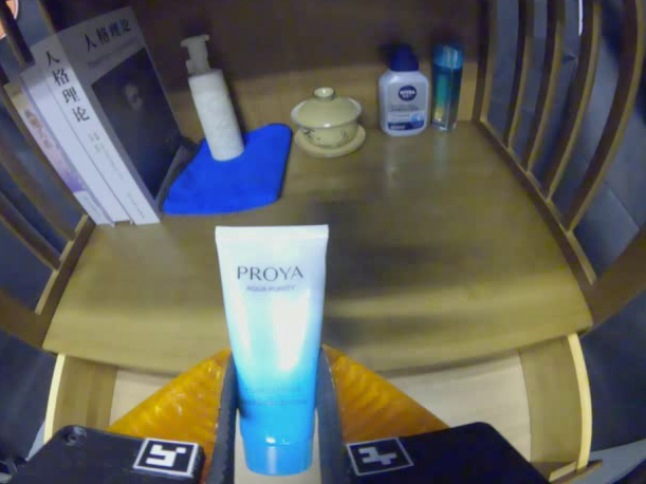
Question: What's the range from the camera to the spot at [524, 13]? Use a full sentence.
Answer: Measured from the camera, the spot at [524, 13] is 201mm away.

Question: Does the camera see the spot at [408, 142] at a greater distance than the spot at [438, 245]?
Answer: Yes.

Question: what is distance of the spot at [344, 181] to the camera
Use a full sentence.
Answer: In camera coordinates, the spot at [344, 181] has a depth of 378mm.

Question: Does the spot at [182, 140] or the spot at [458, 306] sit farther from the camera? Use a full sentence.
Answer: Given the spot at [182, 140] and the spot at [458, 306], the farther one from the lens is the spot at [182, 140].

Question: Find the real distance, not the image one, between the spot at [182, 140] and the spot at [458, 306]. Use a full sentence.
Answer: Between the spot at [182, 140] and the spot at [458, 306], the distance is 409mm.

